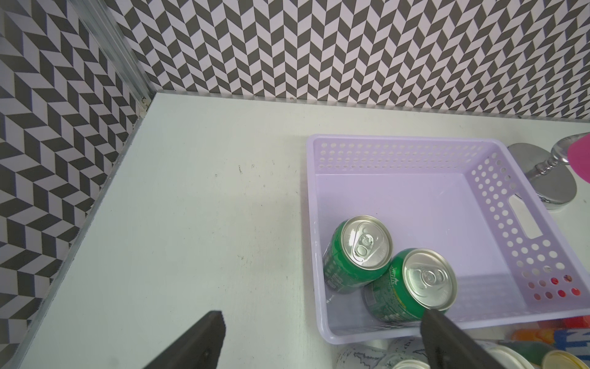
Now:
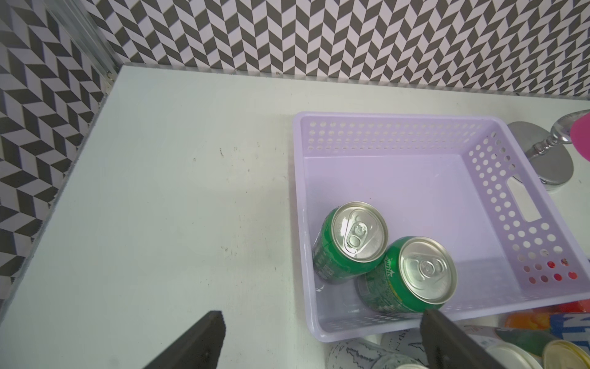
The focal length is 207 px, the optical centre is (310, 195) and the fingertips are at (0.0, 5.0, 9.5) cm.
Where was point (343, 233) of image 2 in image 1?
[351, 243]
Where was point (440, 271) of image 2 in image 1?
[442, 280]
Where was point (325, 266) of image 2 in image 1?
[334, 274]
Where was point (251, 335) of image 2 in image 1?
[263, 340]
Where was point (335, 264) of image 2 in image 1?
[343, 272]
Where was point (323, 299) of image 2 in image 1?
[332, 309]
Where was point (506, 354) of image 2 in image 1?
[504, 356]
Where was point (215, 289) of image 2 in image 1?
[231, 295]
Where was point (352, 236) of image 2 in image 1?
[360, 246]
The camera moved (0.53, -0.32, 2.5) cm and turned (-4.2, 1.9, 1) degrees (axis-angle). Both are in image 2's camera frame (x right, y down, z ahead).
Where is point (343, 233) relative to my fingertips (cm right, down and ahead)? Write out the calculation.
In image 1: (351, 243)
Lens distortion: small
Without the rotation = (351, 243) rotated by (4.2, -1.9, -1) degrees = (344, 226)
Parallax in y = 226 - 233 = -7 px, too small to triangulate
Depth ≈ 18.7 cm
Right of the camera ≈ 3.0 cm
Down from the camera ≈ 3.2 cm
Offset = (right, down, depth) - fingertips = (3.0, 3.2, 18.7) - (0.0, 5.0, 9.5) = (3.0, -1.8, 9.2) cm
Would the fingertips close on that exact spot? no
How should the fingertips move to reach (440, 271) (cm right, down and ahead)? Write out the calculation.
In image 1: (442, 280)
Lens distortion: small
Without the rotation = (442, 280) rotated by (4.2, -1.9, -1) degrees = (431, 259)
Parallax in y = 259 - 271 = -12 px
Pixels from centre = 259 - 195 = 64 px
Depth = (focal length · move down - pixels from centre · move ahead) / parallax = (207 · (-0.32) - 64 · 2.5) / (-12) = (-66.24 - 160) / (-12) = -226.24 / (-12) = 18.9 cm
Right of the camera ≈ 11.9 cm
Down from the camera ≈ 6.3 cm
Offset = (right, down, depth) - fingertips = (11.9, 6.3, 18.9) - (0.0, 5.0, 9.5) = (11.9, 1.3, 9.4) cm
Would the fingertips close on that exact spot? no
